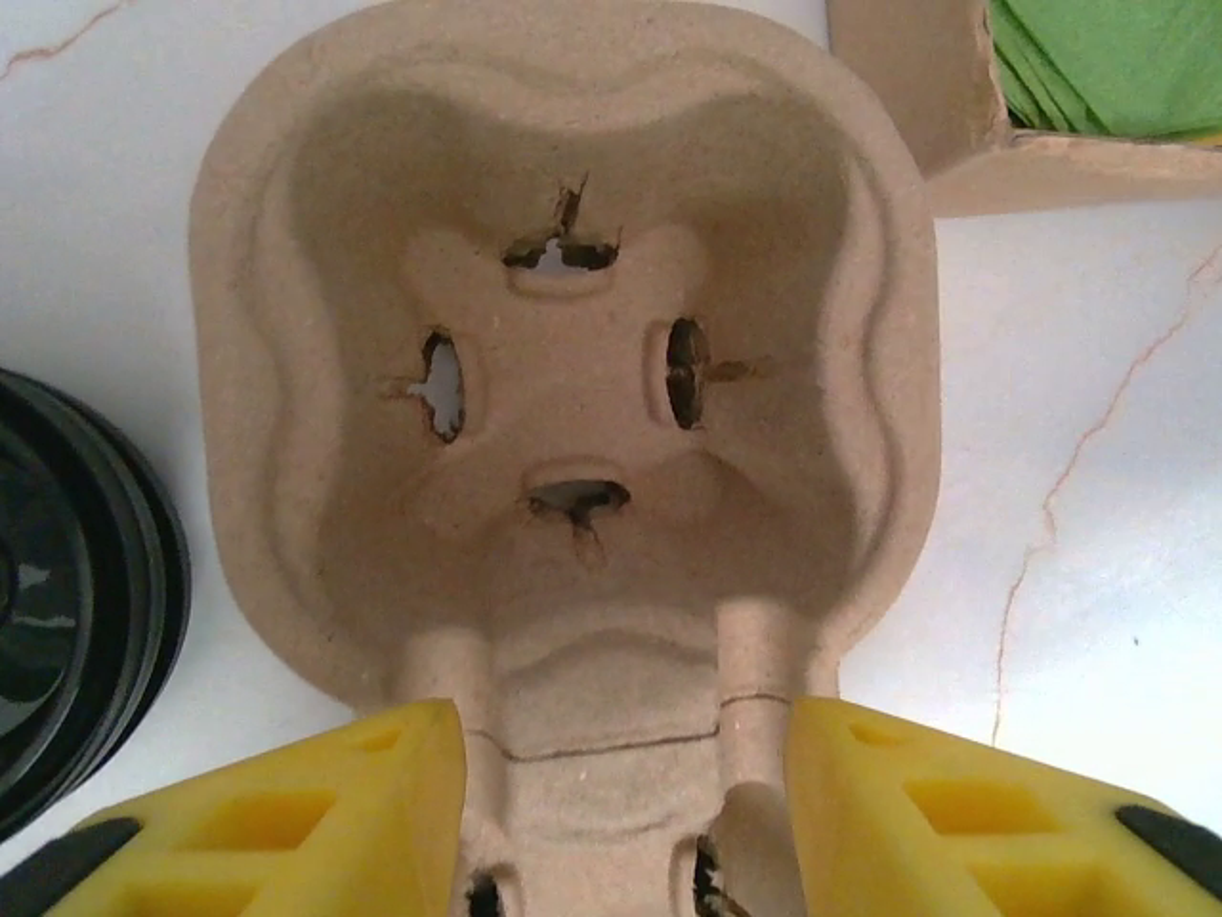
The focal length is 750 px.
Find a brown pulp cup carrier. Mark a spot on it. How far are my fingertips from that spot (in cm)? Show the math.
Where the fingertips would meet: at (624, 737), depth ≈ 9.4 cm
Brown pulp cup carrier: at (566, 291), depth ≈ 14.5 cm
Forward = object depth - fingertip depth = 14.5 - 9.4 = 5.1 cm
Right of the fingertips ≈ -1.0 cm
Down from the fingertips ≈ -6.7 cm
Distance = √(forward² + right² + down²) = √(5.1² + (-1.0)² + (-6.7)²) = 8.5 cm
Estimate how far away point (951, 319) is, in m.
0.190
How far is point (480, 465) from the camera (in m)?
0.145
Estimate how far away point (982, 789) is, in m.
0.070
